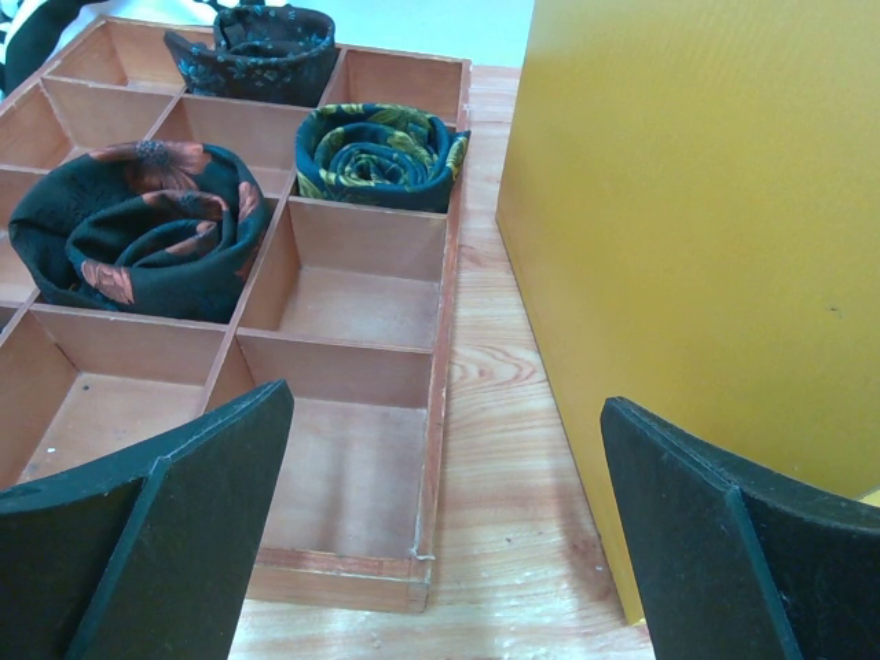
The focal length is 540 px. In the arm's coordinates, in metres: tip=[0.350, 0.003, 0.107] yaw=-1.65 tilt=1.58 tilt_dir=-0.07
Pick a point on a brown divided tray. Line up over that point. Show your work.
Brown divided tray: at (344, 315)
Where the gripper would land: (437, 479)
Offset right in the picture ≈ -0.052 m
Offset up in the picture ≈ 0.108 m
Picture right, in the arm's axes = (cos(yaw), sin(yaw)) = (cos(-1.65), sin(-1.65)) = (-0.079, -0.997)
Picture up, in the arm's axes = (-sin(yaw), cos(yaw)) = (0.997, -0.079)
Move = offset right × picture right + offset up × picture up = -0.052 × (-0.079, -0.997) + 0.108 × (0.997, -0.079) = (0.112, 0.043) m
Target = tip + move = (0.350, 0.003) + (0.112, 0.043) = (0.462, 0.046) m
Distance to move = √(0.112² + 0.043²) = 0.120 m
Lined up already (within 0.02 m)? 0.120 ≥ 0.02, so no
